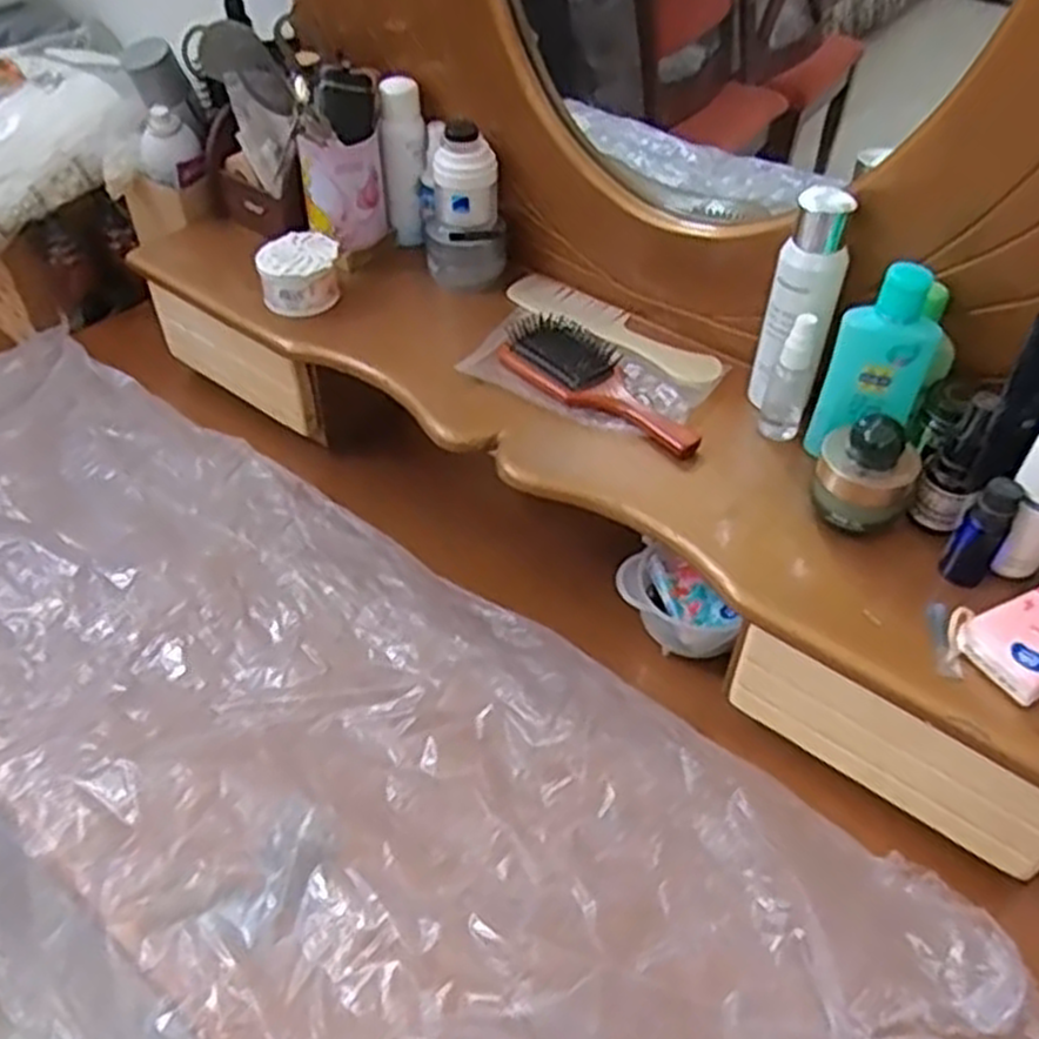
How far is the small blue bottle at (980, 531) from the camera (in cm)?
57.6
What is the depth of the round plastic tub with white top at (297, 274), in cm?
81.2
